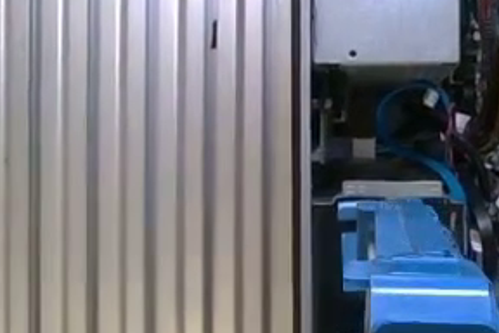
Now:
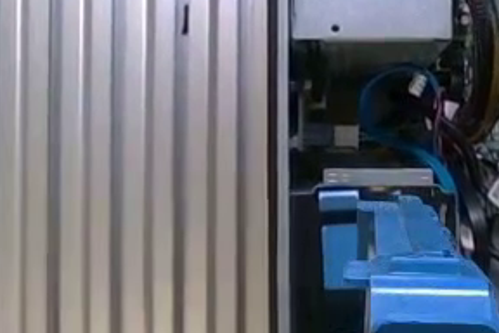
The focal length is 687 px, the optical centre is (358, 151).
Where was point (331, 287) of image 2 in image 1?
[346, 290]
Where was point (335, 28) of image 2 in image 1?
[352, 53]
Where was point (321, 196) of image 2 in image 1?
[340, 207]
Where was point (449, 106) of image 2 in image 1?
[460, 119]
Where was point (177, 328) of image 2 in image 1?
[207, 324]
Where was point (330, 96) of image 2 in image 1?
[349, 110]
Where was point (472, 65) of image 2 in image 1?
[484, 78]
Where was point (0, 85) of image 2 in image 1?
[44, 97]
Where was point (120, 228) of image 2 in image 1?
[154, 230]
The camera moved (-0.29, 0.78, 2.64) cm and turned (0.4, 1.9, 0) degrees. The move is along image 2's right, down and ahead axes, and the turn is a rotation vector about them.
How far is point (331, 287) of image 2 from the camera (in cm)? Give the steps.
Same point in image 1: (346, 290)
Lens distortion: small
With the camera's turn undone = (346, 290) rotated by (-0.4, -1.9, 0) degrees = (323, 295)
Parallax in x = 323 - 331 = -8 px, too small to triangulate
Estimated depth ≈ 27.2 cm
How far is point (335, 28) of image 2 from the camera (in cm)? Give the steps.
Same point in image 1: (352, 53)
Lens distortion: small
With the camera's turn undone = (352, 53) rotated by (-0.4, -1.9, 0) degrees = (329, 58)
Parallax in y = 58 - 28 = 30 px
Pixels from centre = 58 - 151 = -93 px
Depth = (focal length × move down - pixels from centre × move ahead) / parallax = (687 × 0.78 - (-93) × 2.64) / 30 = (535.86 - (-245.52)) / 30 = 781.38 / 30 = 26.0 cm
